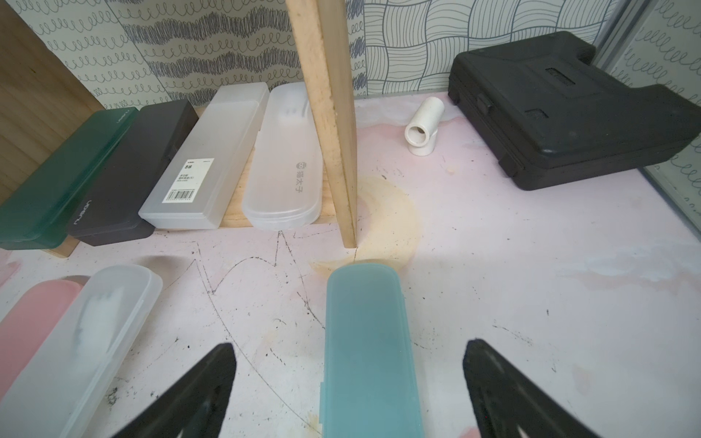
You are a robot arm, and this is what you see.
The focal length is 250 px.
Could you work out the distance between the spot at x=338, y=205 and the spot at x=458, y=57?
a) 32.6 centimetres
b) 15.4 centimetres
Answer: a) 32.6 centimetres
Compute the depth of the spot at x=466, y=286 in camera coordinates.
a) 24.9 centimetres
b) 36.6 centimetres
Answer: a) 24.9 centimetres
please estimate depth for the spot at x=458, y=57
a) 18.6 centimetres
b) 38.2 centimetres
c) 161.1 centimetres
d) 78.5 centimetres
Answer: b) 38.2 centimetres
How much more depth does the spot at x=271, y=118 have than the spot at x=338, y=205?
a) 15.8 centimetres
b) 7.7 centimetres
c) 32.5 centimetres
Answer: b) 7.7 centimetres
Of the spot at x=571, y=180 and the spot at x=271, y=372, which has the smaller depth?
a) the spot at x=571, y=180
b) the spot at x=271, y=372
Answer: b) the spot at x=271, y=372
